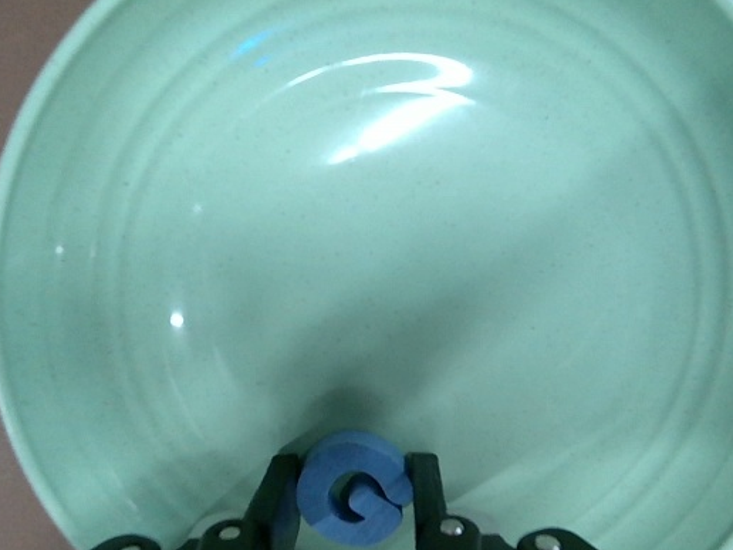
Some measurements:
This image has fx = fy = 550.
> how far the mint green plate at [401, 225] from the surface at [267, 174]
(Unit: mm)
It comes to 37 mm.
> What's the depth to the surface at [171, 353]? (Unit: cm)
Approximately 14.8 cm.
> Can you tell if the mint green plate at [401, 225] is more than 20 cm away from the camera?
No.
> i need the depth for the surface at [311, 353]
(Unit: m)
Around 0.150 m.
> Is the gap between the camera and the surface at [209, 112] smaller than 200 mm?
Yes.
